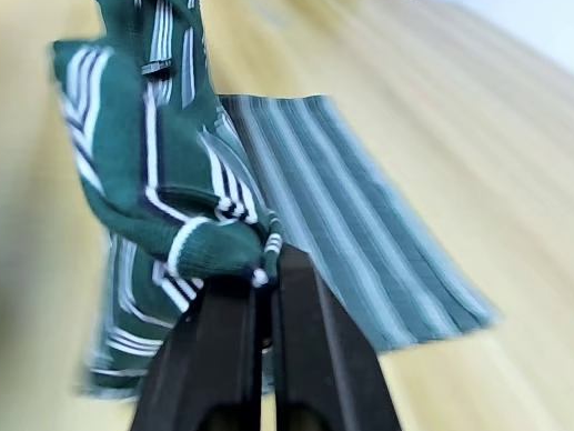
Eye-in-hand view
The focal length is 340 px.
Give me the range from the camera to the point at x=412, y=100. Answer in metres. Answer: 0.464 m
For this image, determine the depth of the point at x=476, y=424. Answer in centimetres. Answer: 18.2 cm
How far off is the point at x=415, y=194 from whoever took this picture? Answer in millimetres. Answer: 317 mm
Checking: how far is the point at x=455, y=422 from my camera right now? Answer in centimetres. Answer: 18.0 cm
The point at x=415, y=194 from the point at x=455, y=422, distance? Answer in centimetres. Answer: 18.9 cm
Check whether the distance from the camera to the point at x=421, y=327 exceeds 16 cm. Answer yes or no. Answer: Yes
